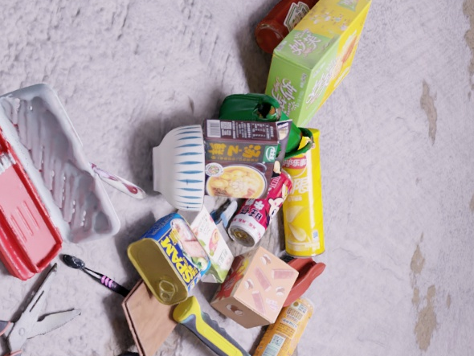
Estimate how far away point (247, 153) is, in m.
1.020
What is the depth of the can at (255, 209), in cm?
118.0
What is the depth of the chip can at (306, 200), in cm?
125.0
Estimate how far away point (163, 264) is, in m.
0.978
